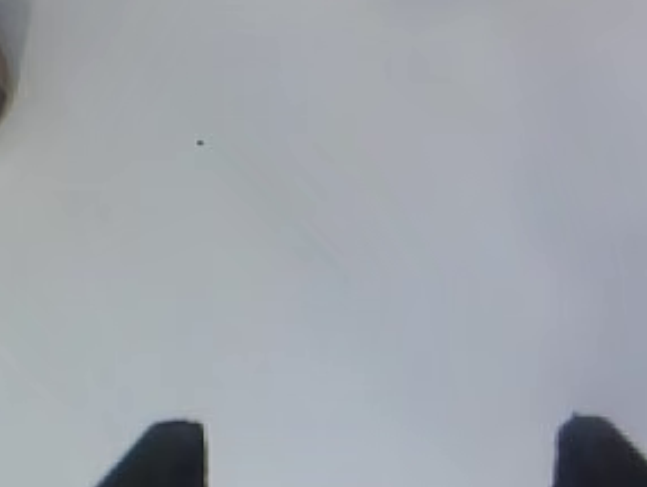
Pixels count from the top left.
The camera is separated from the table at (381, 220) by 39 centimetres.
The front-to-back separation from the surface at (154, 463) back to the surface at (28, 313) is 28 centimetres.
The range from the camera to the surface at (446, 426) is 38 centimetres.
